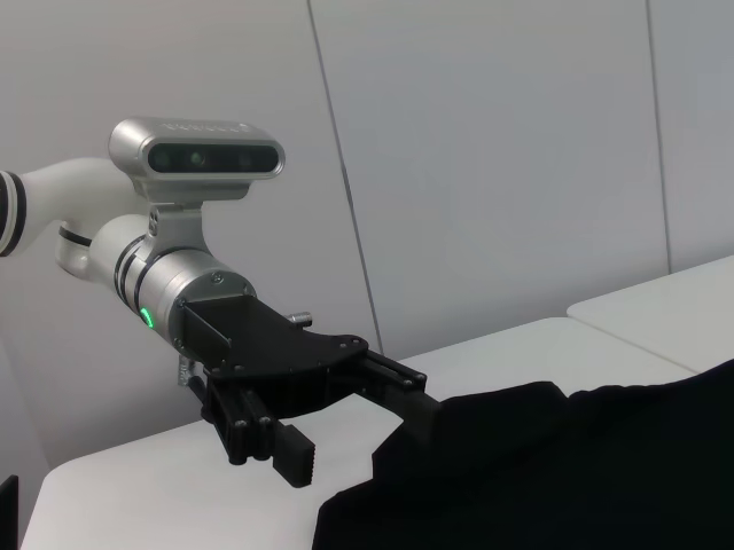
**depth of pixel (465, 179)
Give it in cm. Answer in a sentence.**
Pixel (465, 179) sits about 83.3 cm away.

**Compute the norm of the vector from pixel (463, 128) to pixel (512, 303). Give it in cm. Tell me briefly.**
Looks like 23.2 cm.

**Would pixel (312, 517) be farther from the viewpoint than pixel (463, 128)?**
no

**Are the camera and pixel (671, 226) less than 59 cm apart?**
no

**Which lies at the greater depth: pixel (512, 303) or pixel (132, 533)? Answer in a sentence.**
Pixel (512, 303) is farther.

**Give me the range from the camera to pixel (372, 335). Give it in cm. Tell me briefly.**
Looks like 85.8 cm.

